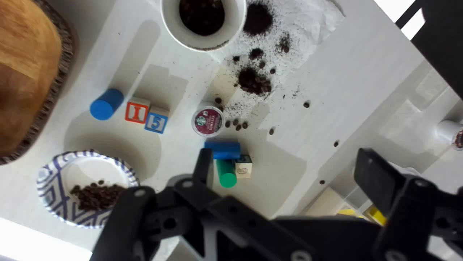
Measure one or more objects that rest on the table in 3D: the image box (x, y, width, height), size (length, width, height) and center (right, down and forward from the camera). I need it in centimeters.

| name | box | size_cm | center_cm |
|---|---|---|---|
| wooden letter block | [125, 97, 25, 27] | [3.2, 3.0, 3.1] | [-14.0, -3.3, 40.2] |
| wooden letter block | [145, 108, 24, 26] | [3.3, 2.9, 3.1] | [-11.4, -1.9, 41.2] |

